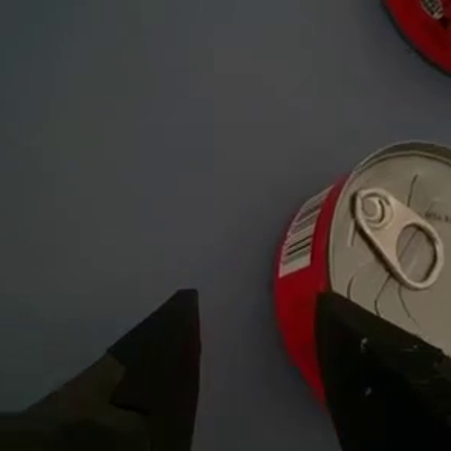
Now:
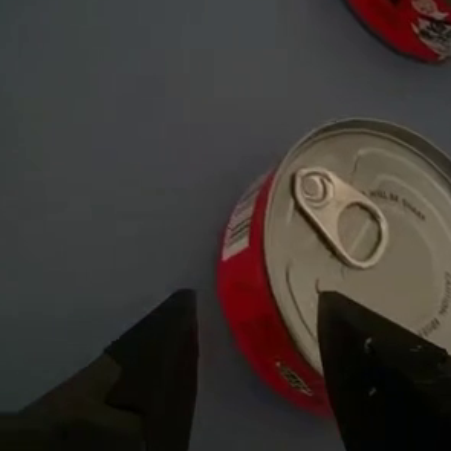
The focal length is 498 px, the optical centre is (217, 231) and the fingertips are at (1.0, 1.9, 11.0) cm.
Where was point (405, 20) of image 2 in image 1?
out of view
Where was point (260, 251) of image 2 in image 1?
[324, 271]
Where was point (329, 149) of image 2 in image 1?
[388, 170]
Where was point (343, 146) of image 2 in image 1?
[401, 168]
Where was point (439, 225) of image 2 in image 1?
out of view
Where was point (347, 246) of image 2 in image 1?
[405, 267]
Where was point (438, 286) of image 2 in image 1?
out of view
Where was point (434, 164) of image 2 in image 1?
out of view
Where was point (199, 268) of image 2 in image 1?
[249, 281]
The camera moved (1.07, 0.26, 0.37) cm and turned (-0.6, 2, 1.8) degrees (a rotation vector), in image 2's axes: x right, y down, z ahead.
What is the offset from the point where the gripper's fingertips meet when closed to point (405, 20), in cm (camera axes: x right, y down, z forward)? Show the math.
In image 1: out of view, so can't triangulate
Estimated depth ≈ 19.4 cm
Right of the camera = (x - centre x) · depth / focal length = (405 - 217) · 19.4 / 498 = 7.3 cm
Down from the camera = (y - centre y) · depth / focal length = (20 - 231) · 19.4 / 498 = -8.2 cm
From the fingertips = (right, down, depth) - fingertips = (7.3, -8.2, 19.4) - (1.0, 1.9, 11.0) = (6.3, -10.1, 8.4) cm
Between the fingers? no
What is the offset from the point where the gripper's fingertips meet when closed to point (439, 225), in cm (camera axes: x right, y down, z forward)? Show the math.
In image 1: out of view, so can't triangulate
Estimated depth ≈ 14.7 cm
Right of the camera = (x - centre x) · depth / focal length = (439 - 217) · 14.7 / 498 = 6.6 cm
Down from the camera = (y - centre y) · depth / focal length = (225 - 231) · 14.7 / 498 = -0.2 cm
From the fingertips = (right, down, depth) - fingertips = (6.6, -0.2, 14.7) - (1.0, 1.9, 11.0) = (5.6, -2.1, 3.7) cm
Between the fingers? no
